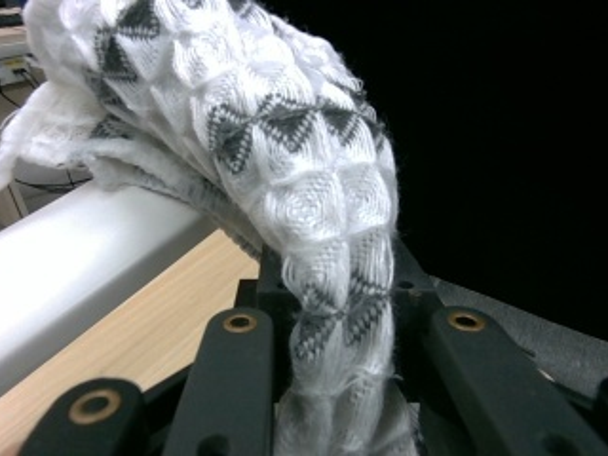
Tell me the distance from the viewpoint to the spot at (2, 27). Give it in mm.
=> Looks like 1437 mm.
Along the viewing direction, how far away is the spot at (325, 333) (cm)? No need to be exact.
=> Estimated at 7 cm.
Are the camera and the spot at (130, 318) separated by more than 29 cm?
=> Yes
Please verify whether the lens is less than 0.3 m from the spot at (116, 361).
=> No
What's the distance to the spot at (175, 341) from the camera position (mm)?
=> Approximately 474 mm.
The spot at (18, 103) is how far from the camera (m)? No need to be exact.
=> Its depth is about 1.41 m.
